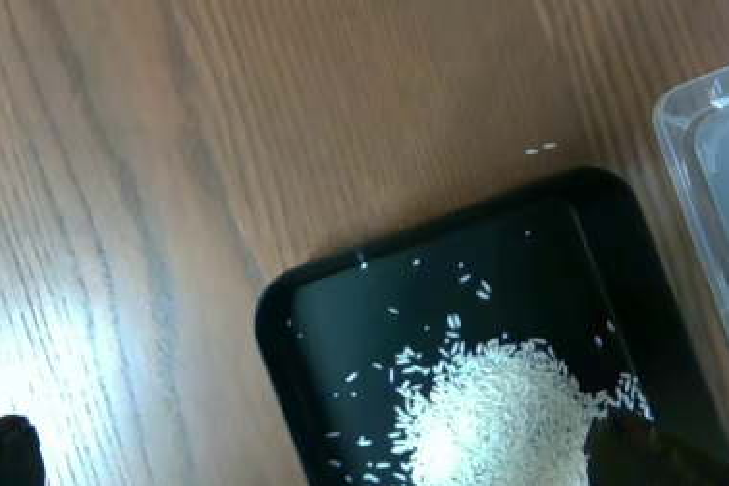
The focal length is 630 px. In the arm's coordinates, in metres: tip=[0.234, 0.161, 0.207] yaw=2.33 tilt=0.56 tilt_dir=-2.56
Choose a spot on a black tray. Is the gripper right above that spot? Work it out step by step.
Black tray: pixel (558, 243)
Going straight down, the gripper lands at: (261, 334)
Error right in the image ~ 0.152 m
Error up in the image ~ 0.046 m
Image right, in the arm's axes = (cos(yaw), sin(yaw)) = (cos(2.33), sin(2.33)) = (-0.688, 0.725)
Image up, in the arm's axes = (-sin(yaw), cos(yaw)) = (-0.725, -0.688)
Move = error right * image right + error up * image up = 0.152 * (-0.688, 0.725) + 0.046 * (-0.725, -0.688) = (-0.138, 0.079) m
Target = tip + move = (0.234, 0.161) + (-0.138, 0.079) = (0.096, 0.240) m
Distance to move = sqrt((-0.138)**2 + 0.079**2) = 0.159 m
Lined up (within 0.02 m)? 0.159 >= 0.02, so no
